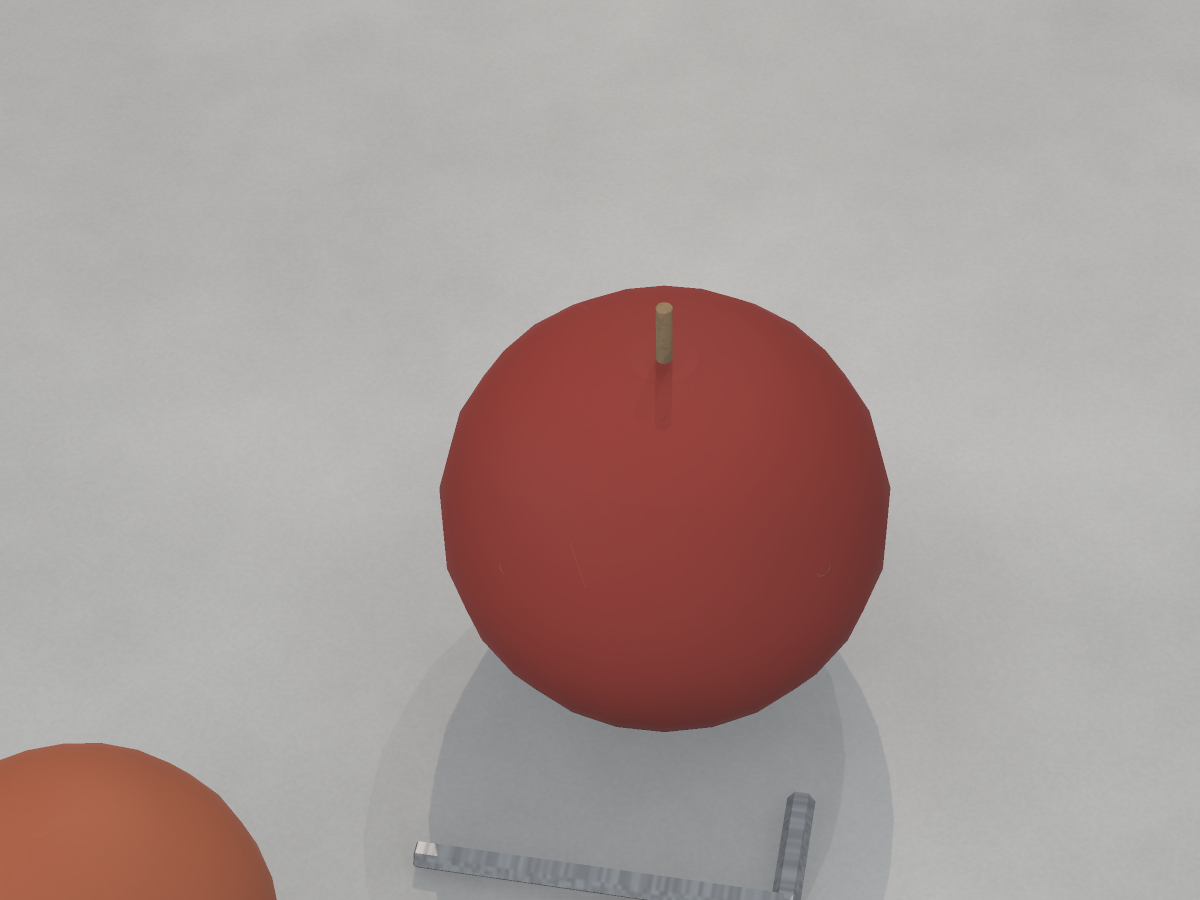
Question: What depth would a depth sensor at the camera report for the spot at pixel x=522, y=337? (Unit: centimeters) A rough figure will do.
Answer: The camera is 39 centimetres from the spot at pixel x=522, y=337.

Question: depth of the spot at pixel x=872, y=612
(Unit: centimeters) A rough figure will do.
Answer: Looks like 42 centimetres.

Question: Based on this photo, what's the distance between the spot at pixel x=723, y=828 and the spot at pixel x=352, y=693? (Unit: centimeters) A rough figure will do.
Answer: About 7 centimetres apart.

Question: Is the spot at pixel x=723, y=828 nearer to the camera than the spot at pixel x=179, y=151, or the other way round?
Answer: The nearer one is the spot at pixel x=723, y=828.

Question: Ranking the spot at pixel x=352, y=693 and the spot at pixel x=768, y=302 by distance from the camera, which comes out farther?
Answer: the spot at pixel x=768, y=302

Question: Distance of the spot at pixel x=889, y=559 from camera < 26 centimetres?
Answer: nope

